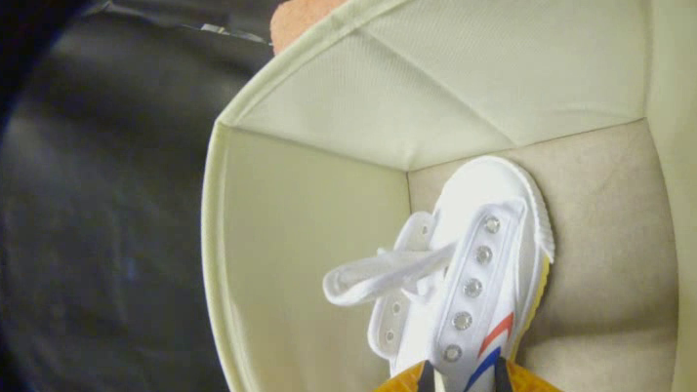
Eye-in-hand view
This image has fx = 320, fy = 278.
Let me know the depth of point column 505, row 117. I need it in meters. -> 0.153
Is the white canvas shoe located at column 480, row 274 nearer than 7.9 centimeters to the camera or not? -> no
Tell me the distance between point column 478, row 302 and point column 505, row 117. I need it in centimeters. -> 11.2
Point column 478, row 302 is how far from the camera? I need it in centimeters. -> 12.4
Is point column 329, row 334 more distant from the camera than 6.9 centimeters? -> yes
